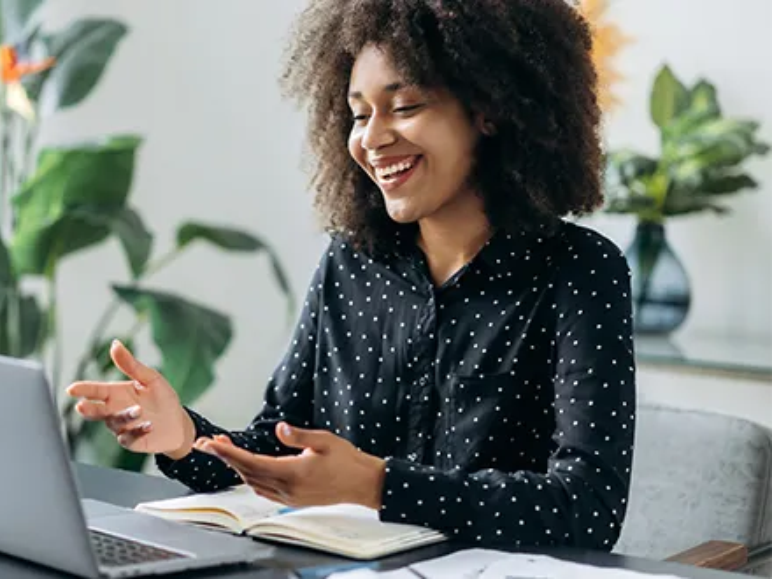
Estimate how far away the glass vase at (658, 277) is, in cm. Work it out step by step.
Edges: (652, 220), (666, 335)
Physical size: about 19.9 cm
Apparent size = sqrt((666 - 652)^2 + (335 - 220)^2) = 116 px
Focal length: about 1500 px
Distance from the camera = focal length * physical size / apparent size = 1500 * 19.9 / 116 = 257.3 cm
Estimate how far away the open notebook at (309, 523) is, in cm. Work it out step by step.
Edges: (135, 508), (446, 539)
Physical size: about 29.1 cm
Apparent size = sqrt((446 - 135)^2 + (539 - 508)^2) = 313 px
Distance from the camera = focal length * physical size / apparent size = 1500 * 29.1 / 313 = 139.5 cm
